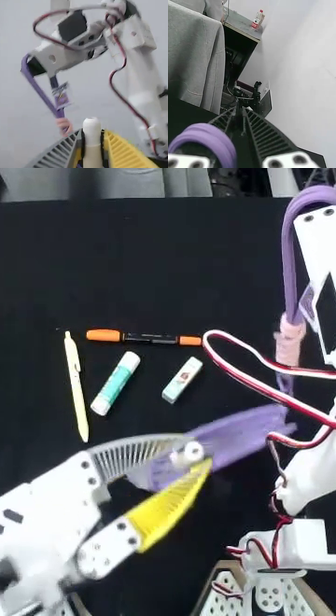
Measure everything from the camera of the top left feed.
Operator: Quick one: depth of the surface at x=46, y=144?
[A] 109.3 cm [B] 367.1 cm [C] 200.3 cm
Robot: [A]
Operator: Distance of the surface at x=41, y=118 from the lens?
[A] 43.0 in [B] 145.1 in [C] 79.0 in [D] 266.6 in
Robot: [A]
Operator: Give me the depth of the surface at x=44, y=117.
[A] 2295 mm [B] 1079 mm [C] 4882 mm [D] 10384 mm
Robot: [B]
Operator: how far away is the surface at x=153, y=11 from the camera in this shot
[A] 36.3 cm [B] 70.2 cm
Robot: [B]
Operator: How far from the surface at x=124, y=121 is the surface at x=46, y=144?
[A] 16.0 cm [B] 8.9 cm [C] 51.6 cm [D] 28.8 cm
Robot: [C]
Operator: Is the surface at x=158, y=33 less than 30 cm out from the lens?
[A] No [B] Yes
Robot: [A]
